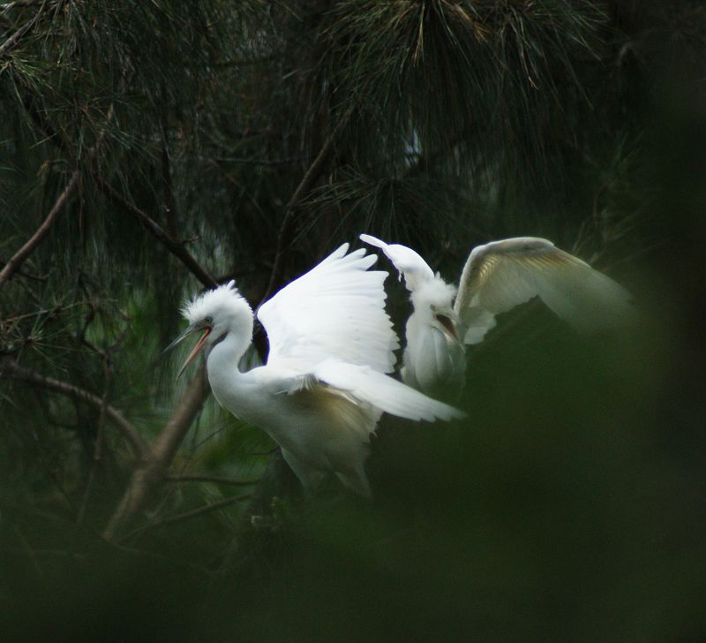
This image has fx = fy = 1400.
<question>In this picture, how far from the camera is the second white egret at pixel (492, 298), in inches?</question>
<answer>91 in.</answer>
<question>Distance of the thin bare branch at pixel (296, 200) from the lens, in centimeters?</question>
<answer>216 cm.</answer>
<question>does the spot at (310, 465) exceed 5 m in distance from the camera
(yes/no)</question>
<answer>No.</answer>
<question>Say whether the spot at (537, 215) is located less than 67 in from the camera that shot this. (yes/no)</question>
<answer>No.</answer>
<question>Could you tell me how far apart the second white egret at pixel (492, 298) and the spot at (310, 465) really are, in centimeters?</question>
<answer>43 cm.</answer>
